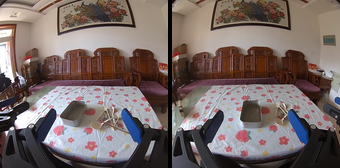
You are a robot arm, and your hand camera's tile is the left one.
[request] Which is more close to camera, the empty tin at (74, 113) or the utensils at (109, 119)?
[reply] utensils
[request] the camera and the counter at (102, 146) less than 0.6 m apart? Reply YES or NO.
[reply] YES
[request] Camera-to-point (156, 86) range in m? Round it. Leave out the unit.
[reply] 0.91
